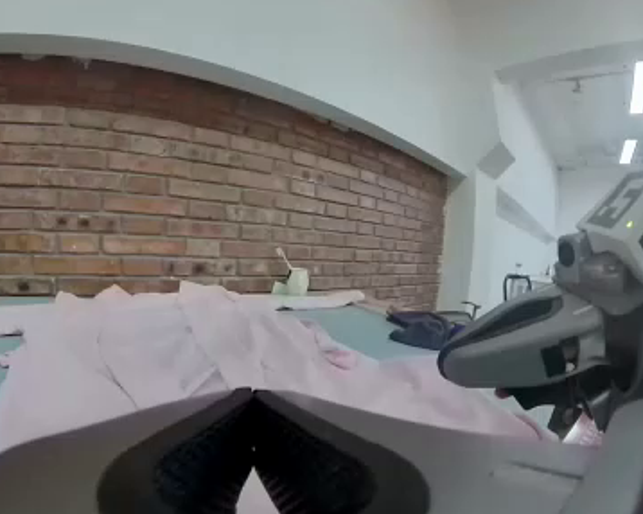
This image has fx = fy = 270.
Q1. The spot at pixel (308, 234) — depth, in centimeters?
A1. around 102.8 centimeters

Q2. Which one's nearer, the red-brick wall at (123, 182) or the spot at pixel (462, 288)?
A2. the red-brick wall at (123, 182)

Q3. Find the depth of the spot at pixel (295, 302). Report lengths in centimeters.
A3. around 81.4 centimeters

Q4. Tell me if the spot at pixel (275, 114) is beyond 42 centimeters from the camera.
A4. yes

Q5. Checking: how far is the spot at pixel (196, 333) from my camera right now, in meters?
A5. around 0.407 meters

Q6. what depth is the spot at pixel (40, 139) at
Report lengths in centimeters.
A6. around 42.7 centimeters

